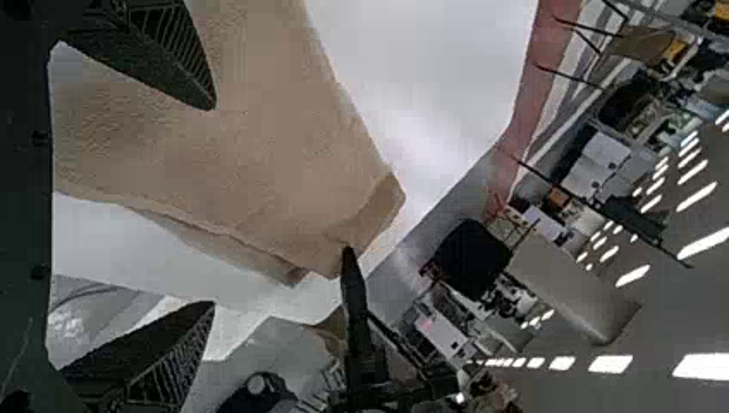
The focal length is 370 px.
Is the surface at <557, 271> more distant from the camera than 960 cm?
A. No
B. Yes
A

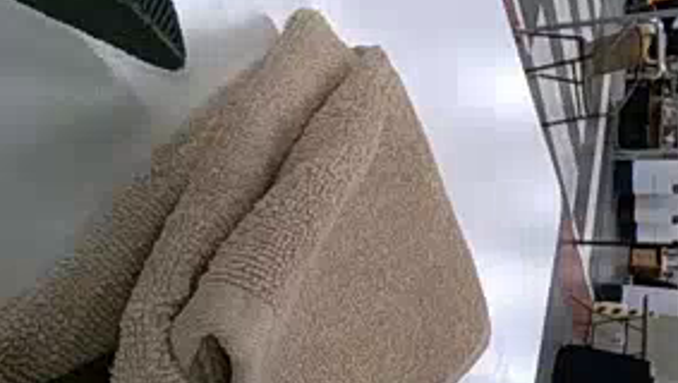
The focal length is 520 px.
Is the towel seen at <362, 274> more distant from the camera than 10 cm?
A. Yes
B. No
A

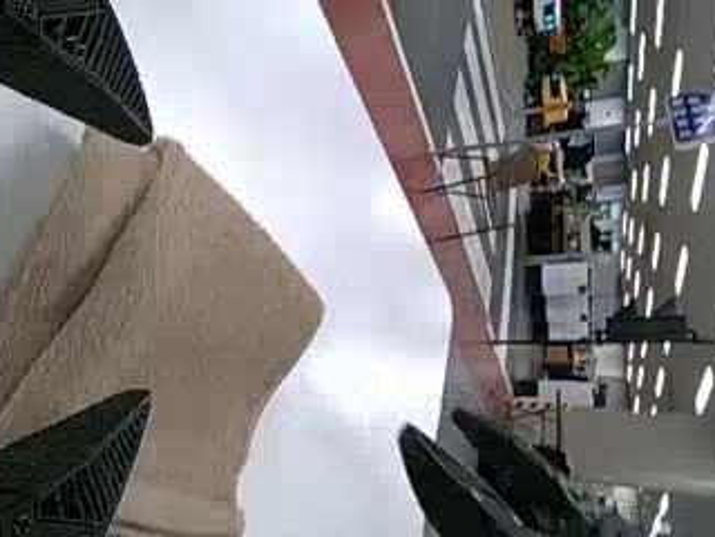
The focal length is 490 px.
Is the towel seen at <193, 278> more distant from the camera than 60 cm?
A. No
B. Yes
A

